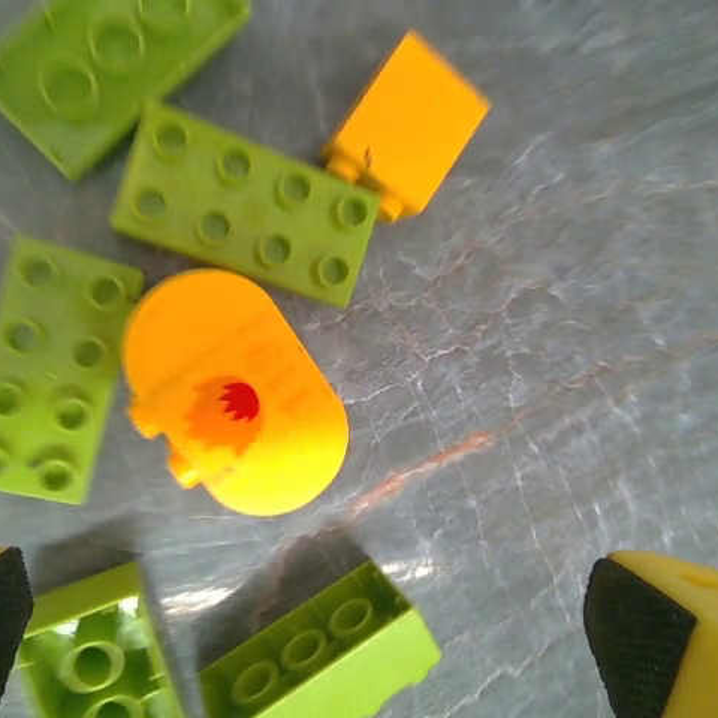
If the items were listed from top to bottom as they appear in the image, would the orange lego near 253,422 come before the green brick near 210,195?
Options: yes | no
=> no
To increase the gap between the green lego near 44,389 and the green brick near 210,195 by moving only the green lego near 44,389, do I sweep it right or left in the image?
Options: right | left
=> left
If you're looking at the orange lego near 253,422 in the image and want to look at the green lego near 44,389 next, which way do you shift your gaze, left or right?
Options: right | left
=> left
